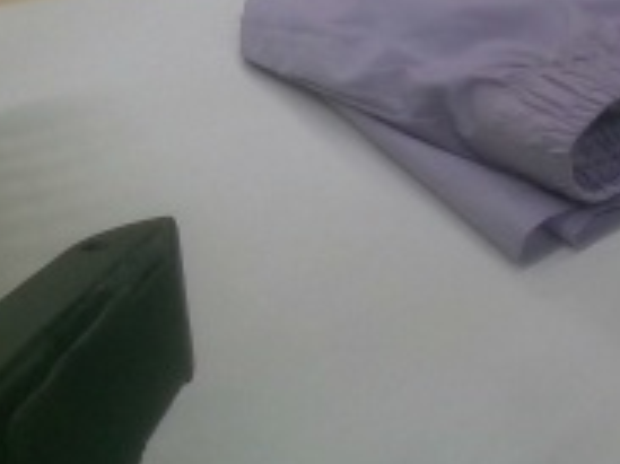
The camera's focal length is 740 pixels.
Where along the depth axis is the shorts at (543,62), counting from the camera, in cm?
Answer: 25 cm
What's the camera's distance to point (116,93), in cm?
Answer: 32 cm
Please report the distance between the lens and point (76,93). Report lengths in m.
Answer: 0.33 m
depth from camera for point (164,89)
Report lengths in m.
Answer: 0.32 m
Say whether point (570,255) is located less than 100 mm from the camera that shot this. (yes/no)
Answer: no
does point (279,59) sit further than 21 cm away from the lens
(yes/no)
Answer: yes
